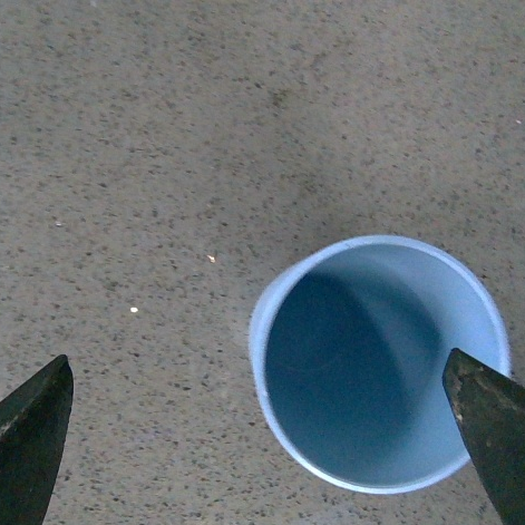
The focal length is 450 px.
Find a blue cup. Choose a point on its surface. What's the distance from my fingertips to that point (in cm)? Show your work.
Where the fingertips would meet: at (249, 367), depth ≈ 10.2 cm
Blue cup: at (358, 328), depth ≈ 23.5 cm
Ahead = object depth - fingertip depth = 23.5 - 10.2 = 13.3 cm
Right of the fingertips ≈ 6.9 cm
Down from the fingertips ≈ 0.7 cm
Total distance = sqrt(ahead^2 + right^2 + down^2) = sqrt(13.3^2 + 6.9^2 + 0.7^2) = 15.0 cm
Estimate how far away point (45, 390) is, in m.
0.084
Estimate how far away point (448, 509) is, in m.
0.232
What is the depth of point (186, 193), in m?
0.237
